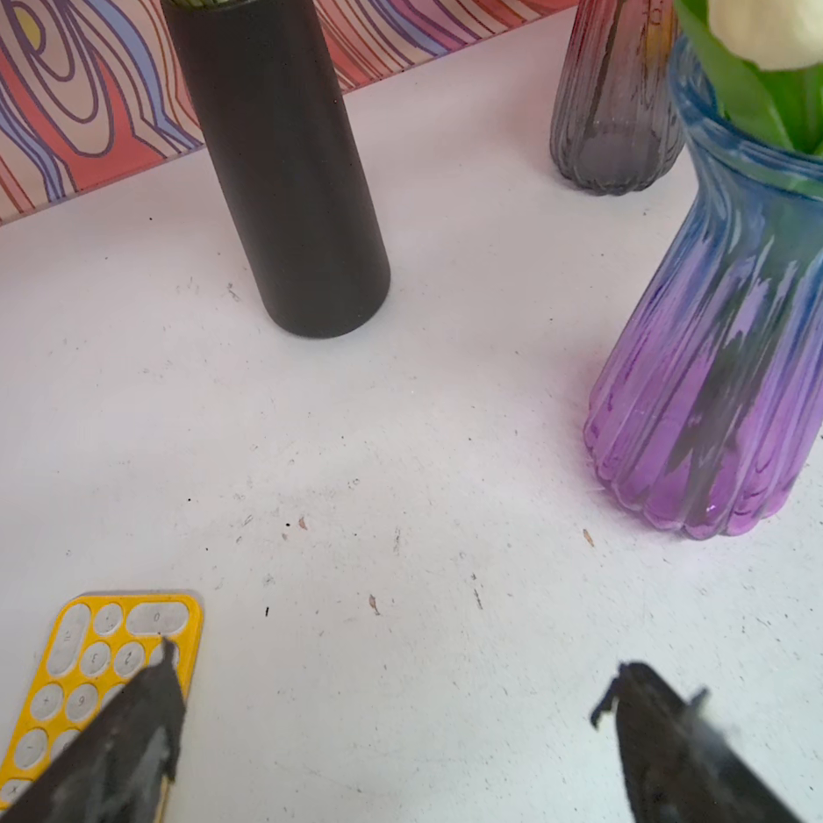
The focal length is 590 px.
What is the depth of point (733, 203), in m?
0.18
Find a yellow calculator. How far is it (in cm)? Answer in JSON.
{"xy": [108, 631], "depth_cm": 32.5}
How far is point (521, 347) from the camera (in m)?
0.40
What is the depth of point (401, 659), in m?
0.30
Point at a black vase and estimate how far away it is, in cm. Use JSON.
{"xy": [248, 46], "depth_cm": 28.0}
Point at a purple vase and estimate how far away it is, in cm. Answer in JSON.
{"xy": [711, 397], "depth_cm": 23.7}
